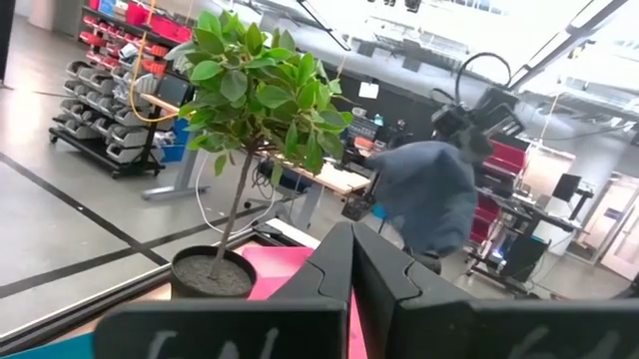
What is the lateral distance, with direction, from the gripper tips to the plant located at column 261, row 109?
Maybe 7.6 cm left.
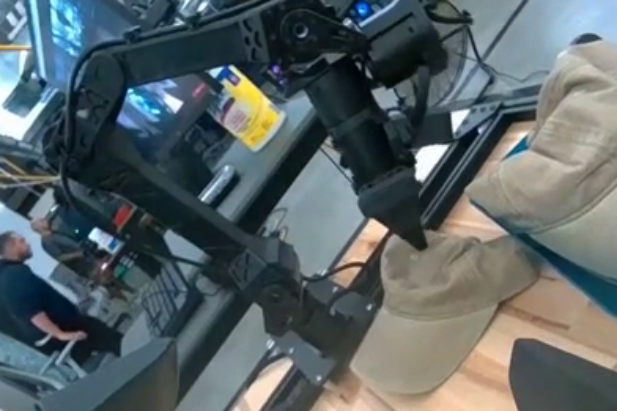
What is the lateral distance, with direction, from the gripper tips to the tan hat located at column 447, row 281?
Maybe 12.9 cm right.
